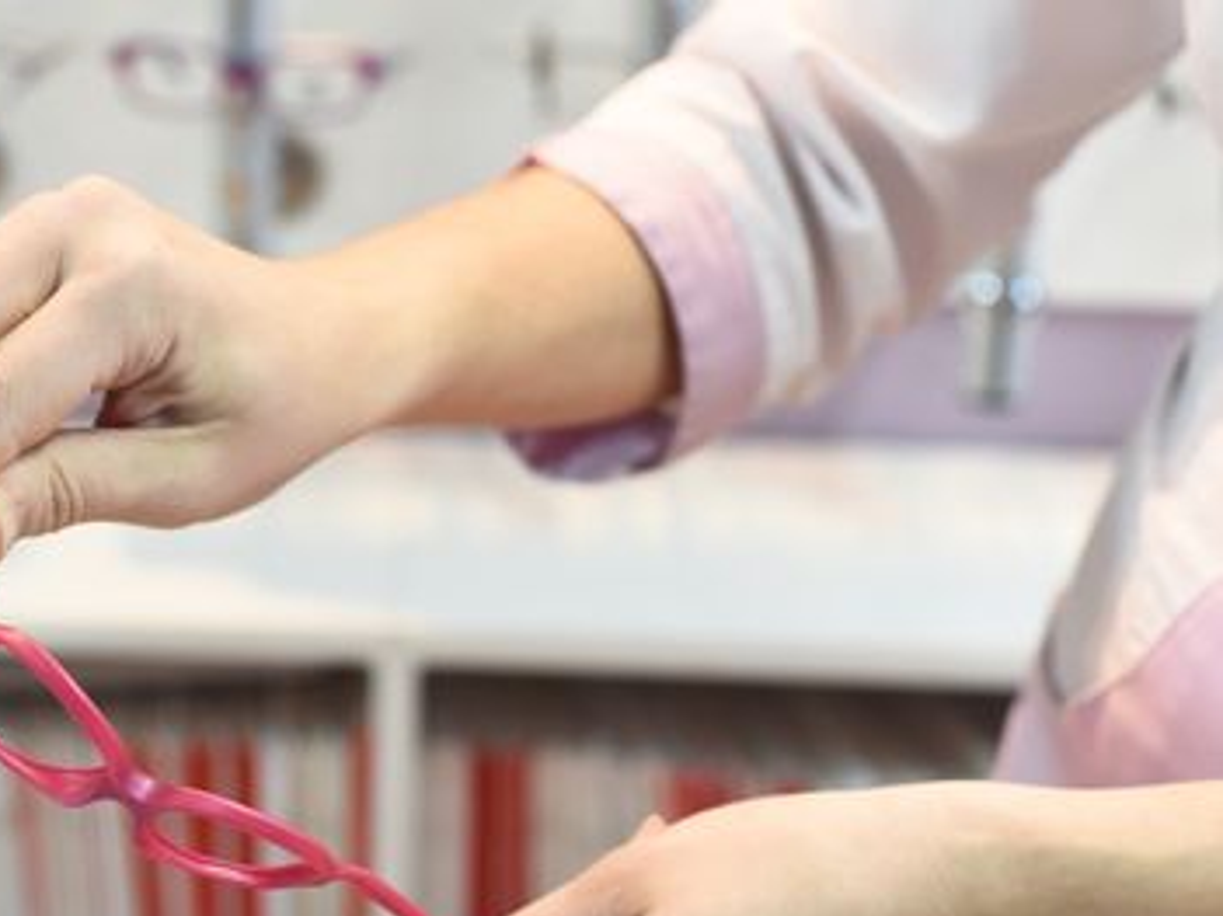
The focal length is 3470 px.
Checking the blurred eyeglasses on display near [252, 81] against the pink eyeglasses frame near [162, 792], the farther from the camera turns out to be the blurred eyeglasses on display.
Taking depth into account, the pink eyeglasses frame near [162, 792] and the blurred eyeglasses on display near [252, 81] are 84.2 centimetres apart.
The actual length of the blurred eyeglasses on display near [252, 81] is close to 14.0 centimetres.
